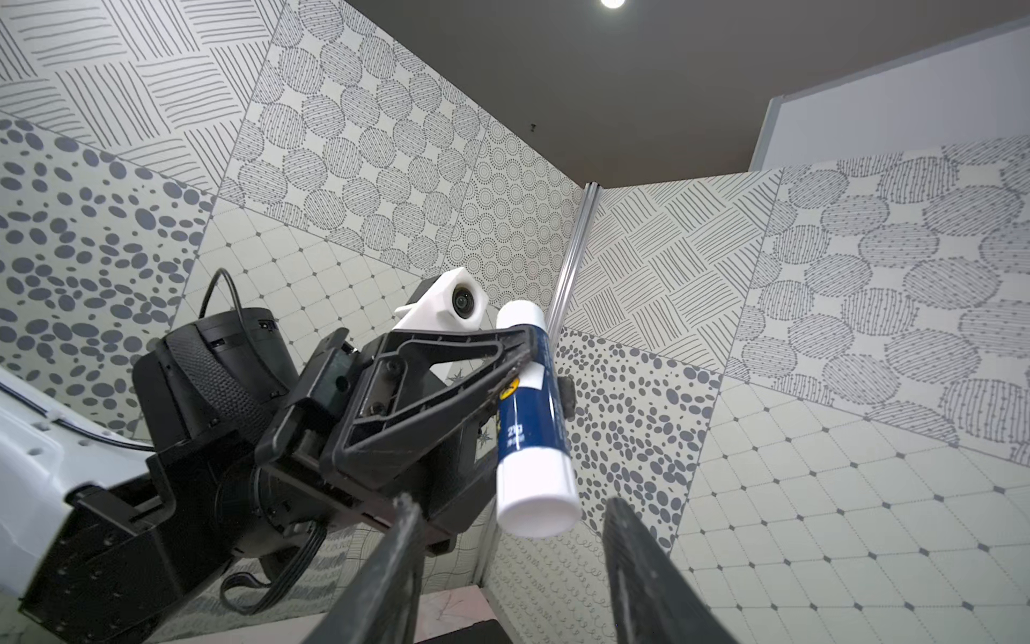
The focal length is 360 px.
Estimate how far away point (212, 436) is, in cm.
17.8
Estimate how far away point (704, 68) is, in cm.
187.8
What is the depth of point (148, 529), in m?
0.17
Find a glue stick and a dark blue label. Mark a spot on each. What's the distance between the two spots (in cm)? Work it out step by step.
Glue stick: pixel (538, 499), depth ≈ 10.0 cm
Dark blue label: pixel (531, 419), depth ≈ 11.8 cm
Gap across the image ≈ 1.6 cm
Depth gap = 11.8 - 10.0 = 1.8 cm
Total distance = √(gap across the image² + depth gap²) = √(1.6² + 1.8²) = 2.4 cm
